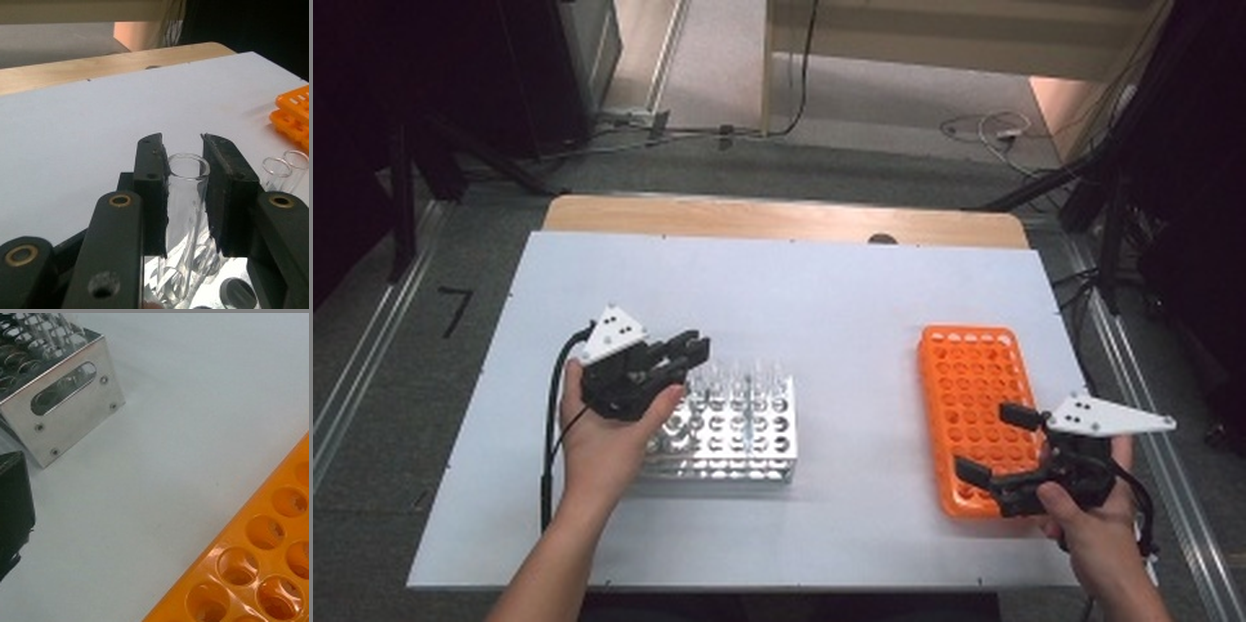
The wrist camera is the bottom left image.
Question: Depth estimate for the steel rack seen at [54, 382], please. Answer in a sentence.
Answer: The steel rack seen at [54, 382] lies at roughly 0.248 meters from the camera.

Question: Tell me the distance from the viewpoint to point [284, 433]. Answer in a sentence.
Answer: The camera's distance to point [284, 433] comes out to 0.253 meters.

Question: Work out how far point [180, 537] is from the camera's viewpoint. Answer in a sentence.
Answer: Measured from the camera, point [180, 537] is 0.216 meters away.

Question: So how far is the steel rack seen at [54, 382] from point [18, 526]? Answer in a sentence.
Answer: As the crow flies, the steel rack seen at [54, 382] to point [18, 526] is 0.192 meters.

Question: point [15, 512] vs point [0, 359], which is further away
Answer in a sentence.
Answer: Between point [15, 512] and point [0, 359], the one lying at greater depth is point [0, 359].

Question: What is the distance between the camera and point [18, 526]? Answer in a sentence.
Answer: Measured from the camera, point [18, 526] is 0.079 meters away.

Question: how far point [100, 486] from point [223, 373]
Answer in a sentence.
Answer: From point [100, 486] to point [223, 373] it is 0.167 meters.

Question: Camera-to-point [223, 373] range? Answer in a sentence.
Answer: Point [223, 373] is at a depth of 0.315 meters.

